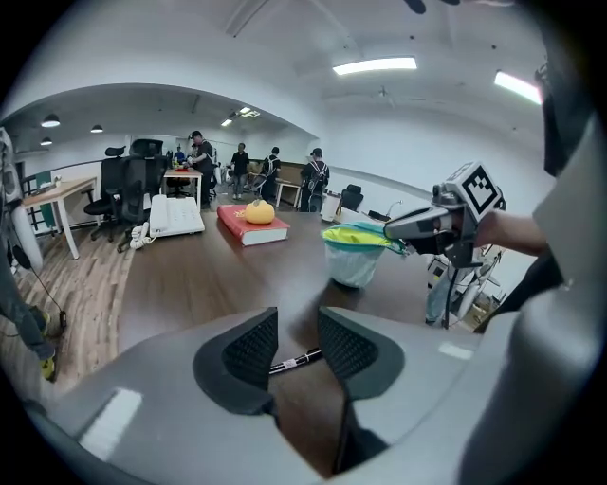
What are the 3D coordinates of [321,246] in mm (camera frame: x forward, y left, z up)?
(527, -83, -25)

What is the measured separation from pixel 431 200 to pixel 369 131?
1975 mm

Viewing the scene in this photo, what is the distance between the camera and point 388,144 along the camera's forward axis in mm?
2358

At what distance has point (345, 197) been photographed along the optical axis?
3.173m

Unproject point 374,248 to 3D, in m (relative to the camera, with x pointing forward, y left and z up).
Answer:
(0.224, -0.125, -0.014)

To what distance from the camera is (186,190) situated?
10.332ft

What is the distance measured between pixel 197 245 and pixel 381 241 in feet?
1.427

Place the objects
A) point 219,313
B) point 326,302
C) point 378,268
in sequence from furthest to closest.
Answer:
point 378,268 > point 326,302 > point 219,313

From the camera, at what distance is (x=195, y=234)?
388 millimetres

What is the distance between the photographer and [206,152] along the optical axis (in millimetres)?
2423

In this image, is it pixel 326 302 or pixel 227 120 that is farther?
pixel 227 120

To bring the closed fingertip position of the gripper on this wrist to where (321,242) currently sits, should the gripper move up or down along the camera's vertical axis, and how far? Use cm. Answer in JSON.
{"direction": "up", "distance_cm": 4.2}

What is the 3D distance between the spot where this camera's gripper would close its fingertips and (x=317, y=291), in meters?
0.205

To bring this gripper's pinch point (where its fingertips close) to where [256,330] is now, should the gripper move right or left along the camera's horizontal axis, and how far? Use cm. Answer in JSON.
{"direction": "left", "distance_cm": 3.6}

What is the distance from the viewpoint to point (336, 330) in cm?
8.7

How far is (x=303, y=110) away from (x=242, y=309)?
4.020m

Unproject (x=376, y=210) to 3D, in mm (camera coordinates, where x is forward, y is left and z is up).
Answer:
(2890, -1679, 647)

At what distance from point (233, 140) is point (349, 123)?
4613 millimetres

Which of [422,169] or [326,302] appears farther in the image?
[422,169]

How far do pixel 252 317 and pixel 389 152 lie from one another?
138.12 inches

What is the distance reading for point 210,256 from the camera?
0.319m

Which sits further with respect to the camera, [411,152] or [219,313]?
[411,152]

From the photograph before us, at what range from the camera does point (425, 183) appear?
2060mm

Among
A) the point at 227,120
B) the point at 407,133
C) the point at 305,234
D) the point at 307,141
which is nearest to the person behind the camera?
the point at 305,234

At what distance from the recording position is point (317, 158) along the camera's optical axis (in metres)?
2.569

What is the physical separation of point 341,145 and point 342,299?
3841 mm

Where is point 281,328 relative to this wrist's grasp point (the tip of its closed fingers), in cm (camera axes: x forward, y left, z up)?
(9.4, 3.7, -8.6)
